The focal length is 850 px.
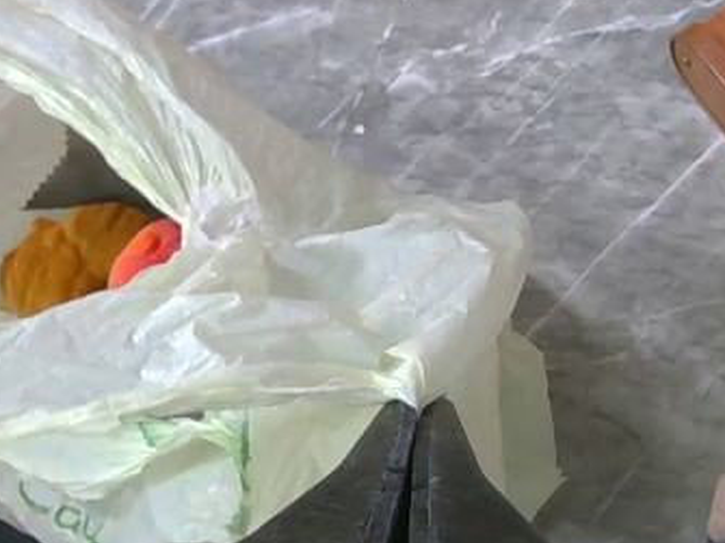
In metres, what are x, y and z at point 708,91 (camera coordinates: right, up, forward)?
(0.156, 0.081, 0.373)

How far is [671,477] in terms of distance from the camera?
1.150 feet

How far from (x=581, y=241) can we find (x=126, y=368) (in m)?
0.259

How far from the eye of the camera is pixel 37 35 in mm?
254

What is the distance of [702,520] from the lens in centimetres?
34.2

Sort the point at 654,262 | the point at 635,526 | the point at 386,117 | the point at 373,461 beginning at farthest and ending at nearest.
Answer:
the point at 386,117 → the point at 654,262 → the point at 635,526 → the point at 373,461

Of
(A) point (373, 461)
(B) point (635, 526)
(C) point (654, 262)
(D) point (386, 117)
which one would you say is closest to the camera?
(A) point (373, 461)

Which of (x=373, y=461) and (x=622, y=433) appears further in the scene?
(x=622, y=433)

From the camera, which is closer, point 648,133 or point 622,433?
point 622,433

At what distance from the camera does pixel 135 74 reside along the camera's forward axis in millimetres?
242

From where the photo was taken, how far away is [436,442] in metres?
0.117

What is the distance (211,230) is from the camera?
0.709 feet

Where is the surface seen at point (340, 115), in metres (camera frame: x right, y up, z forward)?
(-0.010, 0.081, 0.452)

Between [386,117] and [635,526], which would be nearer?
[635,526]

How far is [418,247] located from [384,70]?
270 millimetres

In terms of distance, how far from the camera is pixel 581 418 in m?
0.370

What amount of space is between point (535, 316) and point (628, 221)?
0.203 feet

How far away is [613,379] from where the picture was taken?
1.213 feet

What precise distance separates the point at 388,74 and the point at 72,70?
22.8 cm

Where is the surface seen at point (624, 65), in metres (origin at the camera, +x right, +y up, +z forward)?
(0.127, 0.100, 0.408)

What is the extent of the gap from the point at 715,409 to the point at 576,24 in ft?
0.659

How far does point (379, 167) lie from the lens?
0.436 m

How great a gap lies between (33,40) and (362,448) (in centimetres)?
18.7
